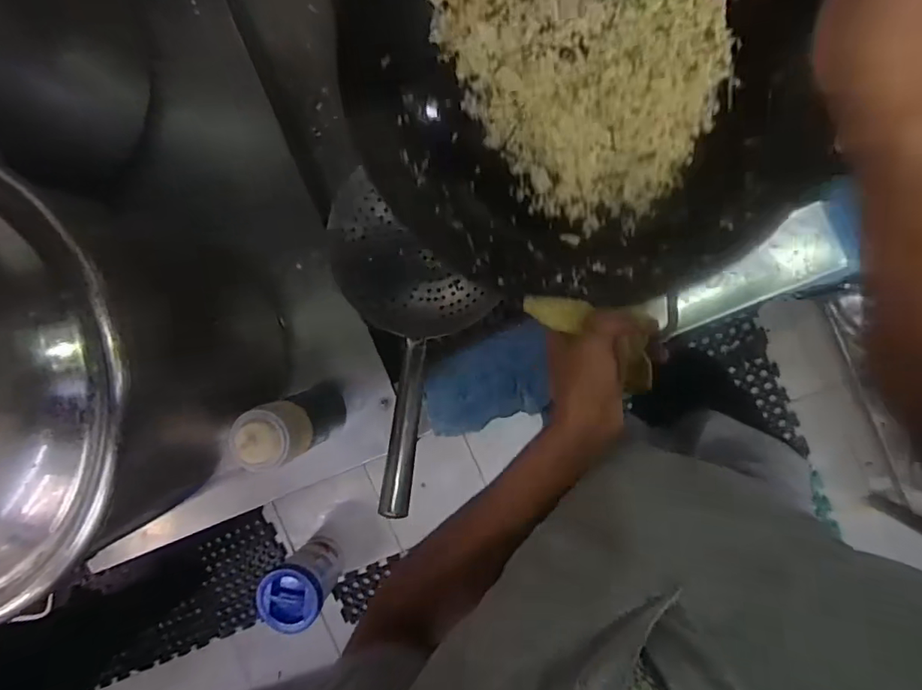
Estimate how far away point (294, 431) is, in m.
0.604
